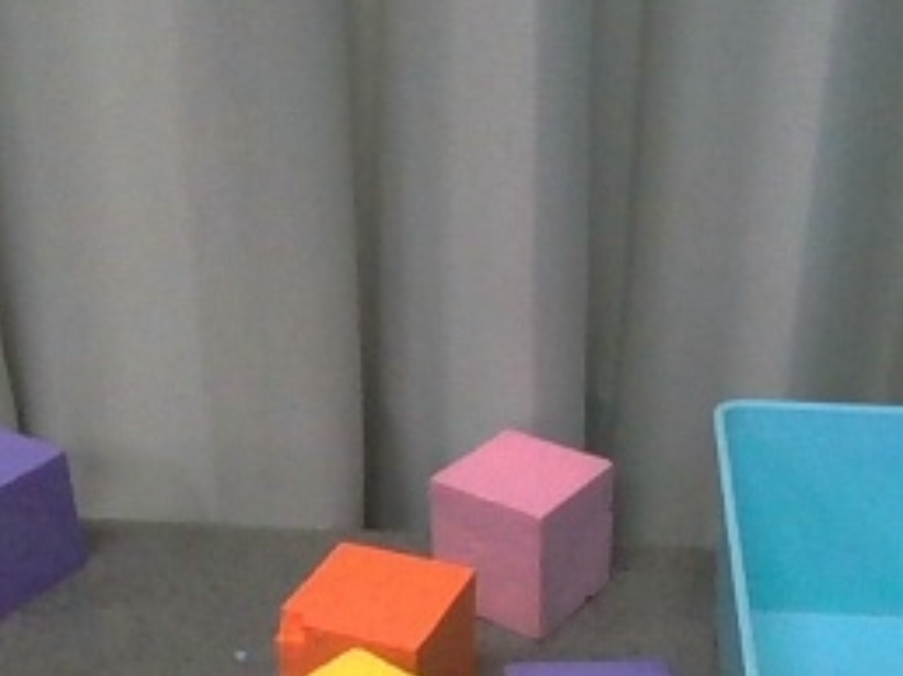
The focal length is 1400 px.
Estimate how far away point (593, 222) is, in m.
0.644
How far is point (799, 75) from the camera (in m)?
0.593
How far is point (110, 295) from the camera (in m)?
0.664
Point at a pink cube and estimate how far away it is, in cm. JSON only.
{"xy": [523, 506], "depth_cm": 59.7}
